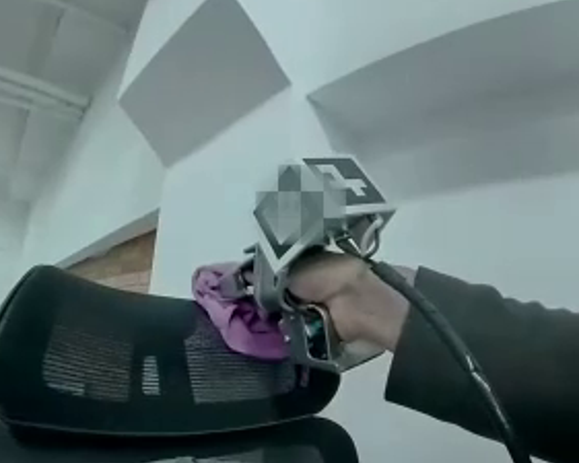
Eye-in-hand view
- Work out how far the surface at (x=36, y=50) is from the camera's viewpoint. No need to be exact.
- It's roughly 194 cm from the lens.
- Distance between the surface at (x=122, y=29) and the surface at (x=50, y=108) please
No need to be exact.
- My estimate is 95 cm.
- What is the distance between the camera and the surface at (x=330, y=225)? No need to be exact.
- Roughly 22 cm from the viewpoint.
- Depth reading at the surface at (x=211, y=165)? No need to be exact.
- Looks like 65 cm.
- The surface at (x=145, y=23) is how far from the surface at (x=211, y=165)? No need to be exact.
- Just about 51 cm.
- I want to know how far the surface at (x=145, y=23) is from the camera. No need to be exact.
- I'd say 75 cm.
- what is distance between the surface at (x=324, y=44) and the surface at (x=36, y=50)
No need to be exact.
- Estimated: 278 cm.
